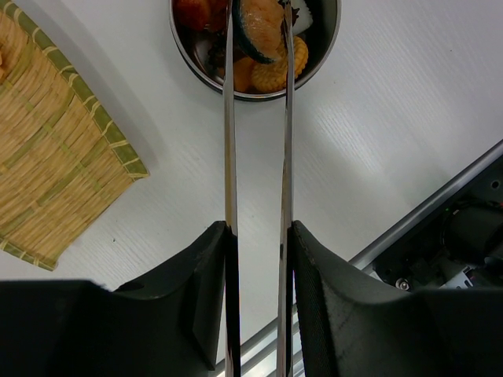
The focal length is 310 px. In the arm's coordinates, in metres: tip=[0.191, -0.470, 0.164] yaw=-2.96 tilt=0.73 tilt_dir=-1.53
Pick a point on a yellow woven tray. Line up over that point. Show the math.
Yellow woven tray: at (68, 162)
Going straight down, the gripper lands at: (241, 186)
Error right in the image ≈ -0.147 m
Error up in the image ≈ 0.026 m
Image right, in the arm's axes = (cos(yaw), sin(yaw)) = (cos(-2.96), sin(-2.96)) = (-0.984, -0.181)
Image up, in the arm's axes = (-sin(yaw), cos(yaw)) = (0.181, -0.984)
Move = error right * image right + error up * image up = -0.147 * (-0.984, -0.181) + 0.026 * (0.181, -0.984) = (0.149, 0.001) m
New position = tip + move = (0.191, -0.470) + (0.149, 0.001) = (0.340, -0.469) m
Length of the move = sqrt(0.149^2 + 0.001^2) = 0.149 m
Already lined up (within 0.02 m)? 0.149 >= 0.02, so no
